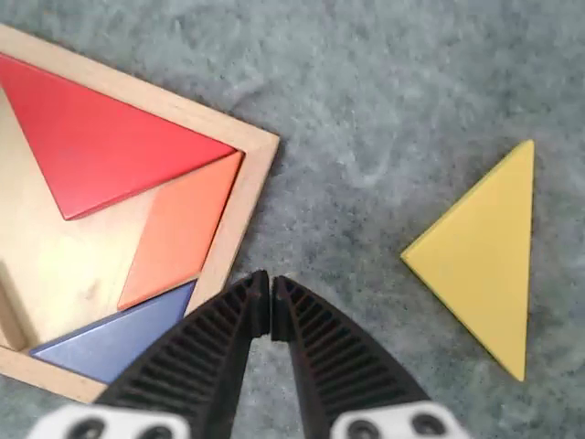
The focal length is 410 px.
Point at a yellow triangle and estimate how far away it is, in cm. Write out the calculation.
Position in the image: (484, 256)
Endpoints: (400, 255), (529, 260)
Span in pixels = √((529 − 400)² + (260 − 255)²) = 129 px
Physical span ≈ 5.1 cm
Depth = focal length × physical span / span in pixels = 410 × 5.1 / 129 = 16.2 cm
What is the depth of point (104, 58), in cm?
16.1
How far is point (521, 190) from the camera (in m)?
0.164
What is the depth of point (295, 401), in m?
0.167
